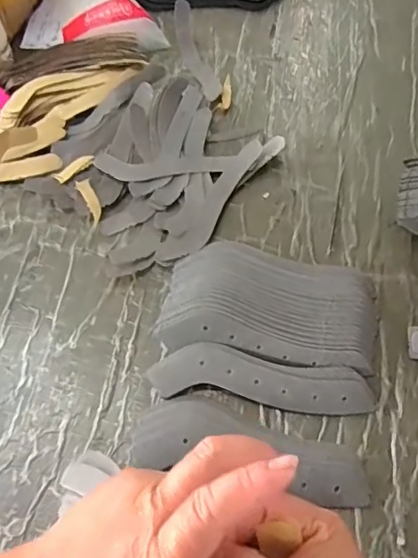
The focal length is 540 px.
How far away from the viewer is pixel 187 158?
532 millimetres

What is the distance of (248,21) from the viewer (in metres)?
0.64

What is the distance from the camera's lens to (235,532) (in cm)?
27.5

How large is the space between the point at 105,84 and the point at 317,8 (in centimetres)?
28.6

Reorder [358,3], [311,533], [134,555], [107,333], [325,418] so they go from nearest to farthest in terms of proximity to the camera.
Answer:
[134,555]
[311,533]
[325,418]
[107,333]
[358,3]

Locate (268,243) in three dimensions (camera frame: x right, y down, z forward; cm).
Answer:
(5.5, -3.3, 49.3)

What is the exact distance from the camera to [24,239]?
50.6 centimetres

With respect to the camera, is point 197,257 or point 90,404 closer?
point 90,404

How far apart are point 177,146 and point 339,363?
10.49 inches

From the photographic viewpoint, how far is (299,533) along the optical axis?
27.5cm

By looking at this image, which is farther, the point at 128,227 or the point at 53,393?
the point at 128,227

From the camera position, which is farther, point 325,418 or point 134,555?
point 325,418

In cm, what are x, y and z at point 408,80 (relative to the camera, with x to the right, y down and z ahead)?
(22.3, -22.2, 57.9)

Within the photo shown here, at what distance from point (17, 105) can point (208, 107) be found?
0.19m

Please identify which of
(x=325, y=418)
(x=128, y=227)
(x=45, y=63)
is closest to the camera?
(x=325, y=418)

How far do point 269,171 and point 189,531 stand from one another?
1.222ft

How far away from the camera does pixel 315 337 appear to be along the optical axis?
0.42 m

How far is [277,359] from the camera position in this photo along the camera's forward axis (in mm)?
427

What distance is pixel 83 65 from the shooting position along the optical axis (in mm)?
577

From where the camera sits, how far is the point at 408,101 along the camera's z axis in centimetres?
56.5

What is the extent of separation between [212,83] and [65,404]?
1.199 feet

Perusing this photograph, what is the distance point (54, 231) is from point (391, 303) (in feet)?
1.02

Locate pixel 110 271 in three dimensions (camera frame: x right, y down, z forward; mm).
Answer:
(-86, -7, 480)
